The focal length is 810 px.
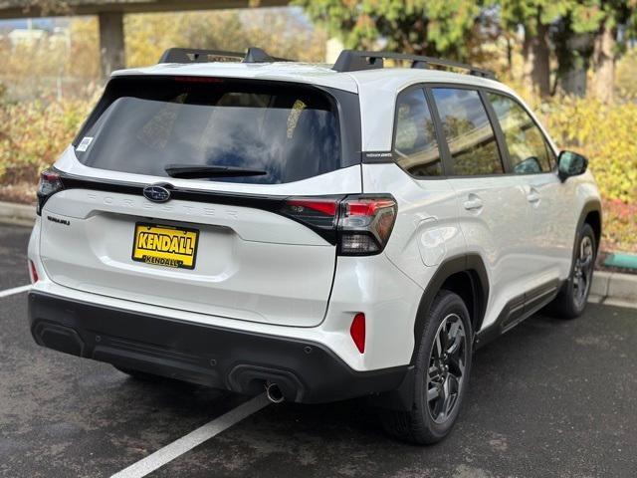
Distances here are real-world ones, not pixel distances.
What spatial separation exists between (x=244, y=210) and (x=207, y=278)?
34 centimetres

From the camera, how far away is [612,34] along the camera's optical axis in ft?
43.6

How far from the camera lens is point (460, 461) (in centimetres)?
379

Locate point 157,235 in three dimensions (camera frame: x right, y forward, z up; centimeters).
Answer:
(-69, 349, 1)

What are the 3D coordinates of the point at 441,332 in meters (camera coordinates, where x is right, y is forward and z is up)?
(0.59, 3.89, -0.45)

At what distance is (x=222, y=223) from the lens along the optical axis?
10.9 ft

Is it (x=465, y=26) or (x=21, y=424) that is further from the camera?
(x=465, y=26)

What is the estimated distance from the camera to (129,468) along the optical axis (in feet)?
11.8

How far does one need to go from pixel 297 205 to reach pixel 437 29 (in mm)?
11160

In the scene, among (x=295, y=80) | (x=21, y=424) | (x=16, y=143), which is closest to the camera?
(x=295, y=80)

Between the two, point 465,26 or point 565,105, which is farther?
point 465,26

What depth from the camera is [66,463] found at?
3.64 meters

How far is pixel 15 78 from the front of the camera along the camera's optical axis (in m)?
26.6

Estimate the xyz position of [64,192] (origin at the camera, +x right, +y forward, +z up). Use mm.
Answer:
(-1169, 3727, 213)

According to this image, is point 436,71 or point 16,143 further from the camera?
point 16,143

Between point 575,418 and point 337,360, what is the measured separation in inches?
69.6

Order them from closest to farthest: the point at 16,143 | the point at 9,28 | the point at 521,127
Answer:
the point at 521,127
the point at 16,143
the point at 9,28

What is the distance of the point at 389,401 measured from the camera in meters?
3.59

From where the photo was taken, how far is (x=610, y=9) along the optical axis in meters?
12.5

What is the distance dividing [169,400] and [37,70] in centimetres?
3101

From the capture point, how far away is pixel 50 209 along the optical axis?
12.4 ft

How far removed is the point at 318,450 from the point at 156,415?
922 millimetres

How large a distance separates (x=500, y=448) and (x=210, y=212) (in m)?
1.83
